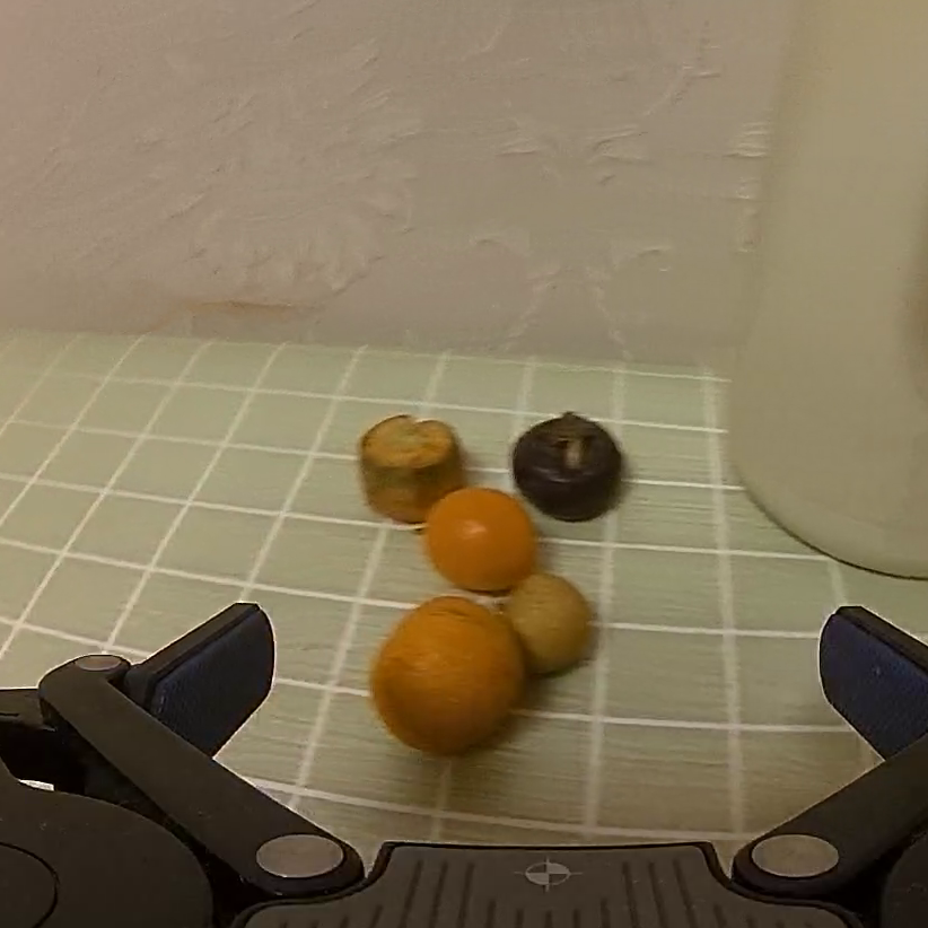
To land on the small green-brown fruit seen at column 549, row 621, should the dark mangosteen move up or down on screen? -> down
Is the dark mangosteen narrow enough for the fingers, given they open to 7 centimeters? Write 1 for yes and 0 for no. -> 1
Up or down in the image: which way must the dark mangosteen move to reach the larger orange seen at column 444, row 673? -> down
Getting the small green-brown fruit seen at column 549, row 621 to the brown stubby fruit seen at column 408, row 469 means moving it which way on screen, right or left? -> left
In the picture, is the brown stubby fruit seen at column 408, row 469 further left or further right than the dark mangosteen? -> left
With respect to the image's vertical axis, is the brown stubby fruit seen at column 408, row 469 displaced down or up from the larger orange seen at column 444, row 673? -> up
